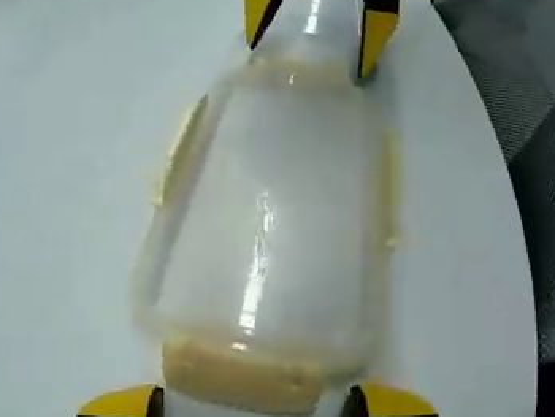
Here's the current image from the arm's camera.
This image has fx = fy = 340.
The z-distance from the camera to the surface at (192, 186) is 0.171 m.
Of the surface at (187, 200) and the surface at (340, 43), the one with the larger depth is the surface at (340, 43).
For the surface at (525, 360) versus the surface at (49, 84), closer to the camera is the surface at (525, 360).
